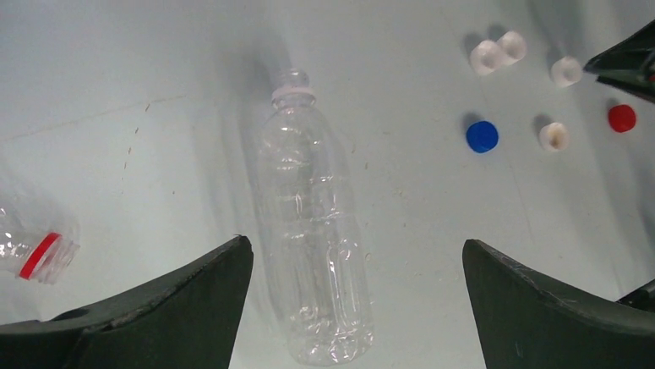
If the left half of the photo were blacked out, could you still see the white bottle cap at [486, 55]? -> Yes.
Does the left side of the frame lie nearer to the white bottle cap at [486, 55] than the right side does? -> No.
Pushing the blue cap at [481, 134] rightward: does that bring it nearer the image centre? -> No.
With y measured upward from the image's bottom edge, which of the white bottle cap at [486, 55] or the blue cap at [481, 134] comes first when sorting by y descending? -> The white bottle cap.
